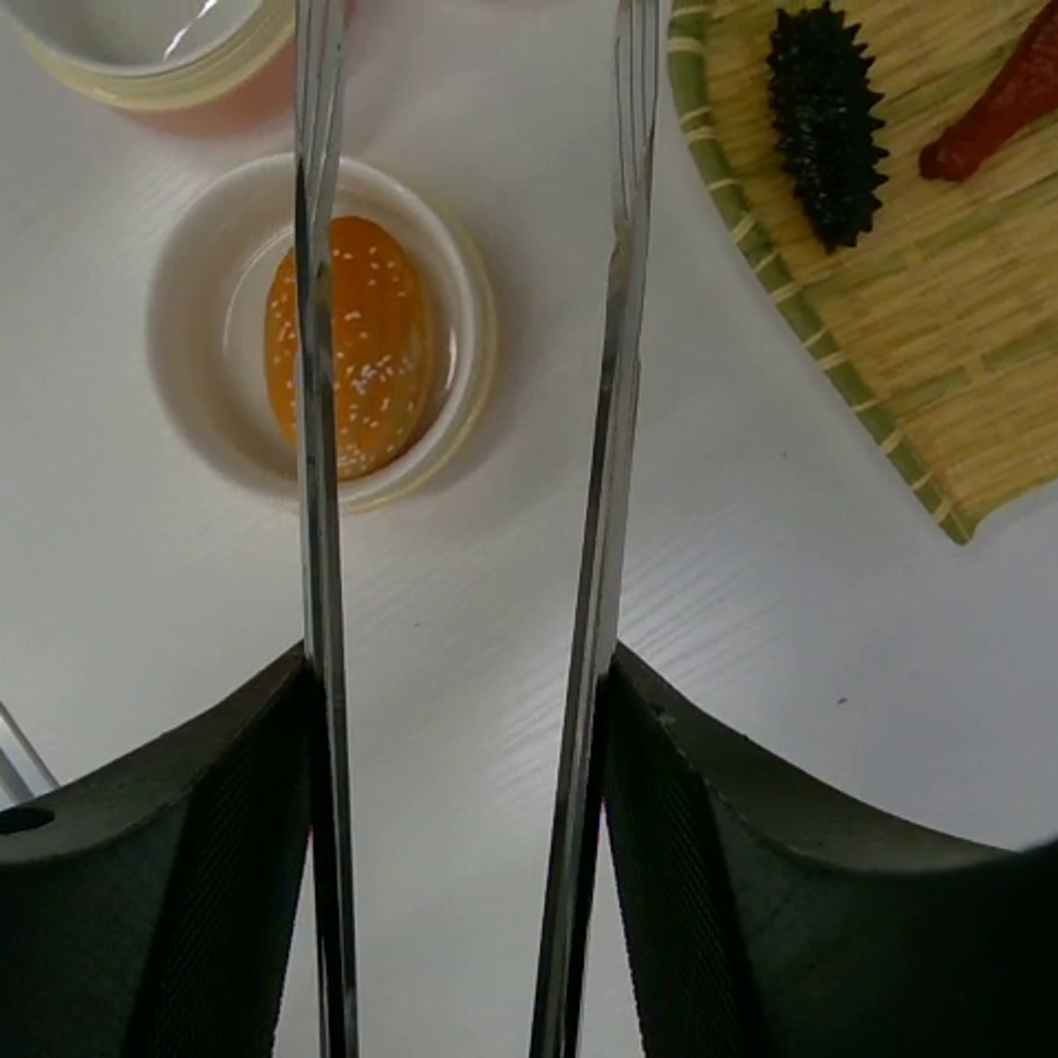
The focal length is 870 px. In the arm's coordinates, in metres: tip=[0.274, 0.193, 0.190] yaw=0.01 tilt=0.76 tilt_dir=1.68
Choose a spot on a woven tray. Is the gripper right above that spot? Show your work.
Woven tray: at (999, 331)
Where the gripper would land: (507, 534)
Offset right in the image ≈ 0.162 m
Offset up in the image ≈ 0.071 m
Image right, in the arm's axes = (cos(yaw), sin(yaw)) = (cos(0.01), sin(0.01)) = (1.000, 0.010)
Image up, in the arm's axes = (-sin(yaw), cos(yaw)) = (-0.010, 1.000)
Move = offset right × image right + offset up × image up = 0.162 × (1.000, 0.010) + 0.071 × (-0.010, 1.000) = (0.161, 0.073) m
Target = tip + move = (0.274, 0.193) + (0.161, 0.073) = (0.435, 0.266) m
Length of the move = √(0.161² + 0.073²) = 0.177 m
Lined up (within 0.02 m)? 0.177 ≥ 0.02, so no
